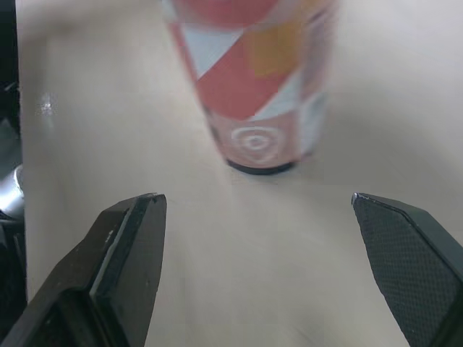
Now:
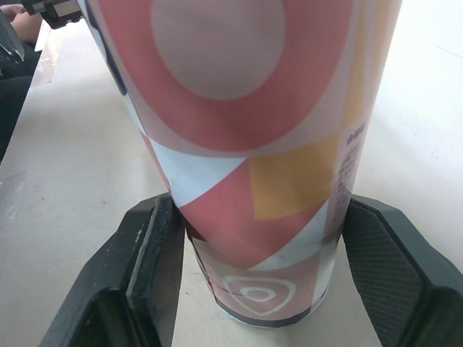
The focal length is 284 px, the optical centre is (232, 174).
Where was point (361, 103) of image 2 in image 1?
out of view
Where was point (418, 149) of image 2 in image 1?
[395, 10]
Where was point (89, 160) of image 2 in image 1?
[99, 52]
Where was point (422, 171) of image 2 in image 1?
[397, 27]
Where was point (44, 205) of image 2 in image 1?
[70, 92]
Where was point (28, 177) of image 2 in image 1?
[46, 74]
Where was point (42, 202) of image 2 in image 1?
[68, 91]
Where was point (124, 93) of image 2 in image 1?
out of view
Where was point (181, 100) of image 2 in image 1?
out of view
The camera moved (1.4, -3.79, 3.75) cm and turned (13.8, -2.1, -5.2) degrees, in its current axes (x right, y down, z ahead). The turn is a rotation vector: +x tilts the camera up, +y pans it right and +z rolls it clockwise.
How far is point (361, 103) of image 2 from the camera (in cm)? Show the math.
In image 1: out of view, so can't triangulate
Depth by eye ≈ 5.6 cm
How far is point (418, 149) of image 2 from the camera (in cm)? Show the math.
In image 1: (395, 10)
Lens distortion: small
Corrected for the turn = (395, 10) rotated by (-13.8, 2.1, 5.2) degrees = (403, 103)
Parallax in y = 103 − 149 = -46 px
Pixels from centre = 103 − 174 = -71 px
Depth = (focal length × move down − pixels from centre × move ahead) ÷ parallax = (284 × (-3.79) − (-71) × 3.75) ÷ (-46) = (-1076.36 − (-266.25)) ÷ (-46) = -810.11 ÷ (-46) = 17.6 cm
